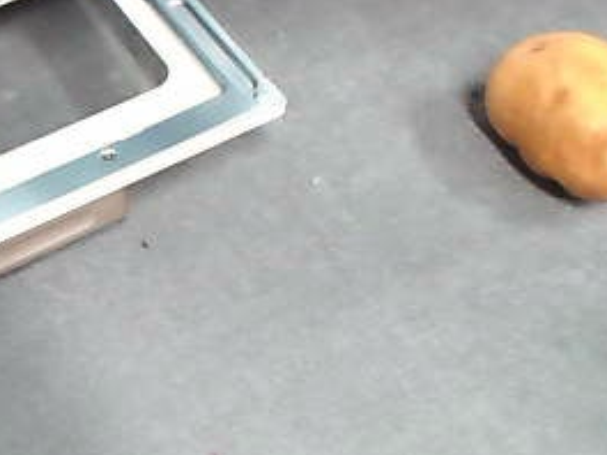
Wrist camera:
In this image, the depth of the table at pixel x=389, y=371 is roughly 457 millimetres.
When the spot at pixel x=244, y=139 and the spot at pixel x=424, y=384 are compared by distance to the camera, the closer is the spot at pixel x=424, y=384.
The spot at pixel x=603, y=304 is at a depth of 487 millimetres.
